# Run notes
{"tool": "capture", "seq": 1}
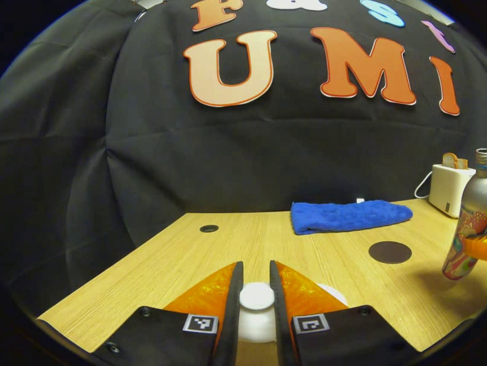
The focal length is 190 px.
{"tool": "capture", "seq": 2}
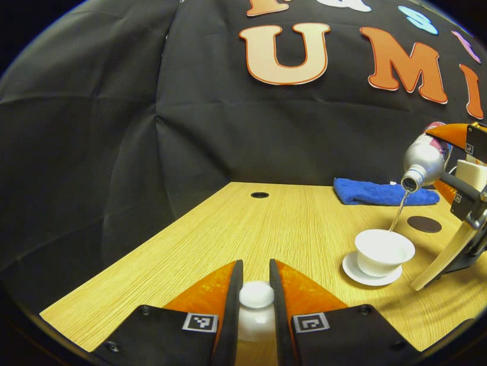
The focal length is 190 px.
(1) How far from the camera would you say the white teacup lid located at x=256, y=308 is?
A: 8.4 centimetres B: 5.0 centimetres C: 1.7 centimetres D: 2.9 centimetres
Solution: A: 8.4 centimetres
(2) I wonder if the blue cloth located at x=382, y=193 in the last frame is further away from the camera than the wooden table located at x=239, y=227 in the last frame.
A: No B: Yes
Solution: B: Yes
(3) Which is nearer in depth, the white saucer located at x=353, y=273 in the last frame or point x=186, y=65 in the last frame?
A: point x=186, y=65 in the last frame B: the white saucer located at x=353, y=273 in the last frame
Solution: B: the white saucer located at x=353, y=273 in the last frame
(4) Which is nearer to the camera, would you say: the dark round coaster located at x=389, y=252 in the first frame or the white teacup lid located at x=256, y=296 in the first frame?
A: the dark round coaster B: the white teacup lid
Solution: B: the white teacup lid
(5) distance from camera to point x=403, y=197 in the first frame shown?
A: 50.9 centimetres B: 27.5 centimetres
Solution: A: 50.9 centimetres
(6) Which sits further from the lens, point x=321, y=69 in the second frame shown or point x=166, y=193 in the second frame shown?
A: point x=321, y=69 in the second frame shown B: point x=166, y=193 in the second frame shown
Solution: B: point x=166, y=193 in the second frame shown
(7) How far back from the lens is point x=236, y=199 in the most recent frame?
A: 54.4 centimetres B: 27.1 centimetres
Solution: A: 54.4 centimetres
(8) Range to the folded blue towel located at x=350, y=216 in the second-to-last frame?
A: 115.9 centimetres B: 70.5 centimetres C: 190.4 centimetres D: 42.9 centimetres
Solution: D: 42.9 centimetres
